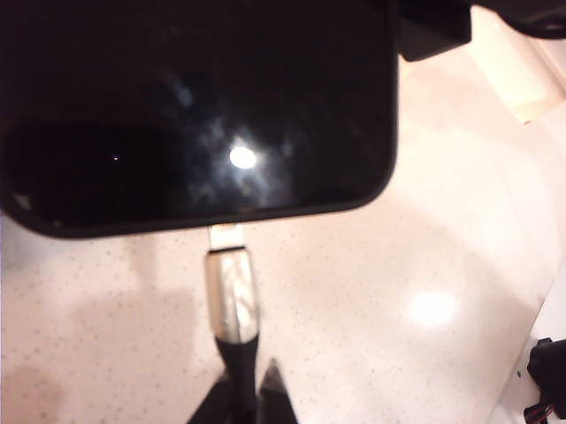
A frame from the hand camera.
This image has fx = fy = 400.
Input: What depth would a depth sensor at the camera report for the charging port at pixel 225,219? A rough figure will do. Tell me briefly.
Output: Approximately 3 inches.
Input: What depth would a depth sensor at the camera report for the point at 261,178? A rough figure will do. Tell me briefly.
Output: Approximately 3 inches.
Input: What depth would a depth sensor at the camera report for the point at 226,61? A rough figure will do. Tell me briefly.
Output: Approximately 3 inches.
